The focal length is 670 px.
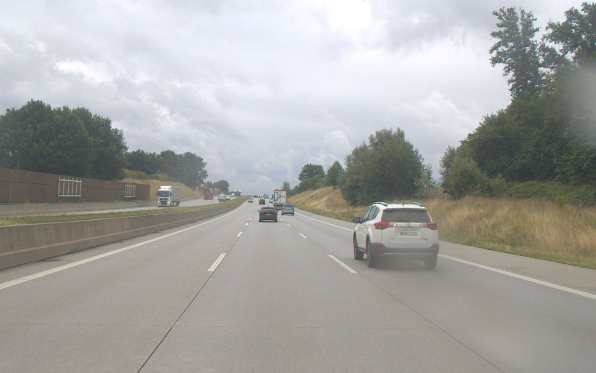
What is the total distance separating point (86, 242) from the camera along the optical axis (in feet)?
76.4

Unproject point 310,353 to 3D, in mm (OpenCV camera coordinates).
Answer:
(138, 1697, 7152)

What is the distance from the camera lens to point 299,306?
34.5ft

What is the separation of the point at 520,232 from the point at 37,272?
2571 cm

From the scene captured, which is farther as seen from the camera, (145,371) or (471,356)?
(471,356)

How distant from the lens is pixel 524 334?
8.51 metres

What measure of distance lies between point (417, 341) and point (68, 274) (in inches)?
373

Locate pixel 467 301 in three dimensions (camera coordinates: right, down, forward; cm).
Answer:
(287, 186, 1144)

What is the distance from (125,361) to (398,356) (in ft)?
9.20

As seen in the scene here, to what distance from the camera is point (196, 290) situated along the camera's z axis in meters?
12.3

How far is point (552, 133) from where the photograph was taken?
2979 inches

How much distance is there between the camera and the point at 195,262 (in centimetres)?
1816

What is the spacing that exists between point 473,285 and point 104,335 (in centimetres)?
840

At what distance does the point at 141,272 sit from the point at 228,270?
6.70 ft

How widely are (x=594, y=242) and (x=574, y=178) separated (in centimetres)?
3961

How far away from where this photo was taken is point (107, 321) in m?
8.84

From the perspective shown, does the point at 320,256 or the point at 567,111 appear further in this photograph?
the point at 567,111

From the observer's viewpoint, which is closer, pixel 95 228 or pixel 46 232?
pixel 46 232

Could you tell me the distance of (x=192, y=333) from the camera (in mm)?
8082

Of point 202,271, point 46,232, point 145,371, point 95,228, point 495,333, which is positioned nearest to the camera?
point 145,371

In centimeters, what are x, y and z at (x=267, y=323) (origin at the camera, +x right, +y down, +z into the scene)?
(-41, 173, 891)

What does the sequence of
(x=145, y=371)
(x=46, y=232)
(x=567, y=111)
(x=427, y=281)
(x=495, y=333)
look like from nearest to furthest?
(x=145, y=371) → (x=495, y=333) → (x=427, y=281) → (x=46, y=232) → (x=567, y=111)

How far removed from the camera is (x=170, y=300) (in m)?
11.0
